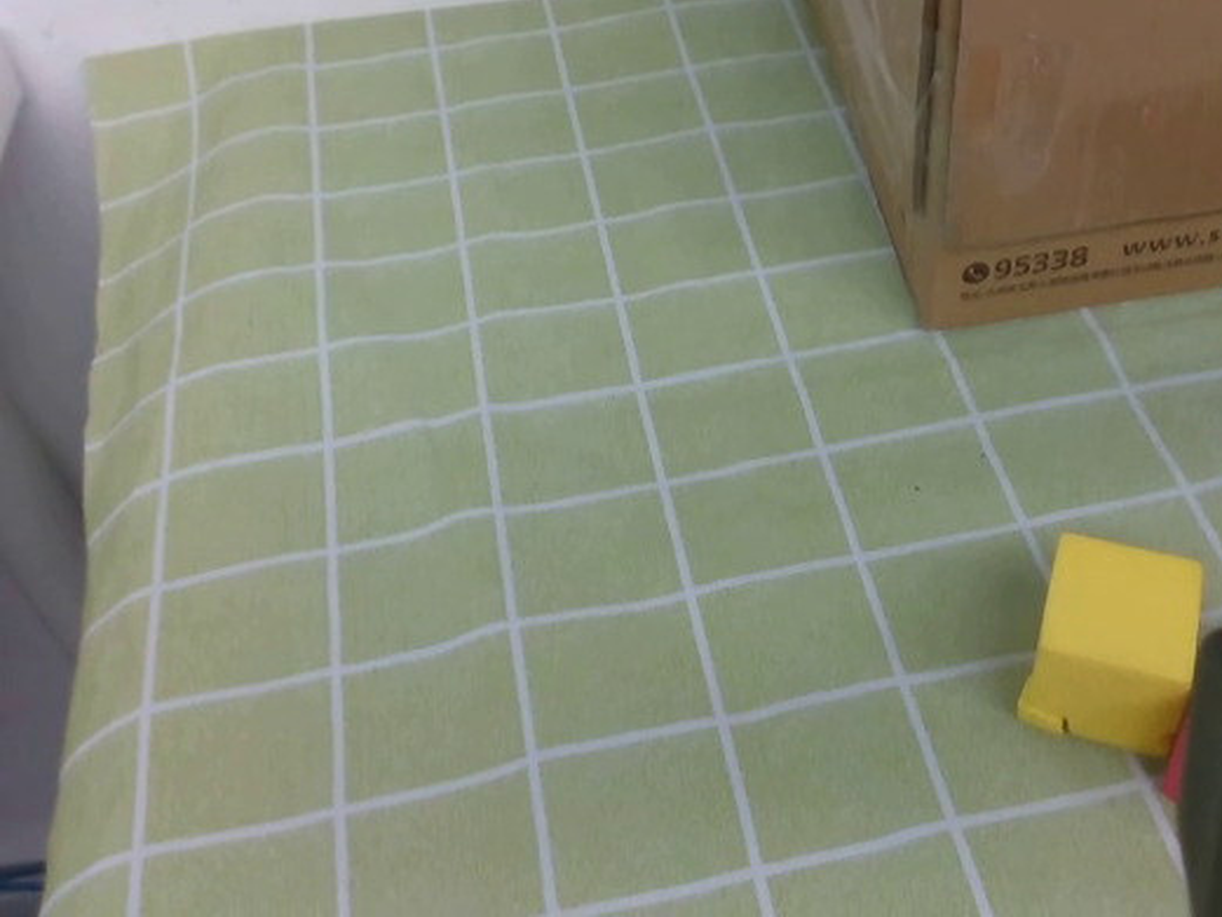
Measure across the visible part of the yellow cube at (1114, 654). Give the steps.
True size ≈ 5.1 cm
Endpoints: (1093, 741), (1140, 550)
Apparent size = sqrt((1140 - 1093)^2 + (741 - 550)^2) = 197 px
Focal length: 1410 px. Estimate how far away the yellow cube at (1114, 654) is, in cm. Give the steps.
Distance from the camera = focal length * true size / apparent size = 1410 * 5.1 / 197 = 36.5 cm
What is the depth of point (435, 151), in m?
0.56
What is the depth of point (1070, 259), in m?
0.46
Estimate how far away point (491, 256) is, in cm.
51.4
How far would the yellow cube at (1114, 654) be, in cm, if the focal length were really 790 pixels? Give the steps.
Distance from the camera = focal length * true size / apparent size = 790 * 5.1 / 197 = 20.5 cm
